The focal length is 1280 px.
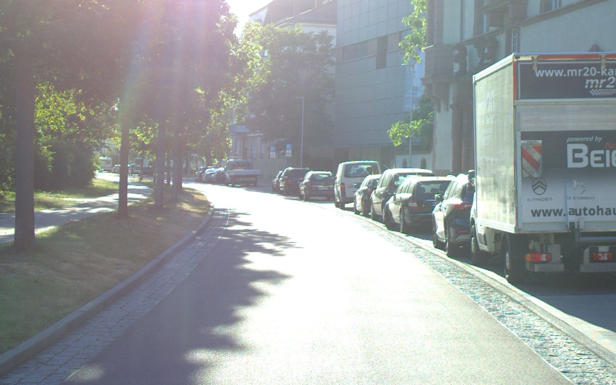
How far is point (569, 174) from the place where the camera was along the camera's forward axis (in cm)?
1625

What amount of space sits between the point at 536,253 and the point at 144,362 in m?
8.35

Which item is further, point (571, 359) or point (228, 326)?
point (228, 326)

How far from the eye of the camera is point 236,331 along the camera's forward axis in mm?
12356

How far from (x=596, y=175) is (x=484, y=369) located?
6722 millimetres

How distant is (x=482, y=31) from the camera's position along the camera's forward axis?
168 ft

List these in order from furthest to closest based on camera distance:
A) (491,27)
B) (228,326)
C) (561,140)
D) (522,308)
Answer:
(491,27) → (561,140) → (522,308) → (228,326)

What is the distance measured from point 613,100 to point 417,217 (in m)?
16.1

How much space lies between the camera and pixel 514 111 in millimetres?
17203

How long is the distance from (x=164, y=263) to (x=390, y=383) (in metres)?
10.5

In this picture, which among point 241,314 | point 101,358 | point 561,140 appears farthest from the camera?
point 561,140

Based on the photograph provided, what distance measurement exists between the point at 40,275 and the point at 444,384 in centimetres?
778

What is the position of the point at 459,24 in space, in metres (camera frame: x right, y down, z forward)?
(6.40, -7.07, 53.99)

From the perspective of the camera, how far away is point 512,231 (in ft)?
65.4

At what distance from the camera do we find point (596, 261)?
16.2 meters

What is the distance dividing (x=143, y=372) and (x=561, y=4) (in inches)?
1384

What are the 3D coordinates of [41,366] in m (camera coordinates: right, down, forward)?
(-2.18, 1.42, 10.48)

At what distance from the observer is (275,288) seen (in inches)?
649

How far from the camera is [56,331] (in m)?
11.8

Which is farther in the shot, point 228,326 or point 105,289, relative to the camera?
point 105,289

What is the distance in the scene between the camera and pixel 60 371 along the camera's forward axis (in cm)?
1024

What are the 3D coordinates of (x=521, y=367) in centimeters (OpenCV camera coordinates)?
(172, 140, 1026)
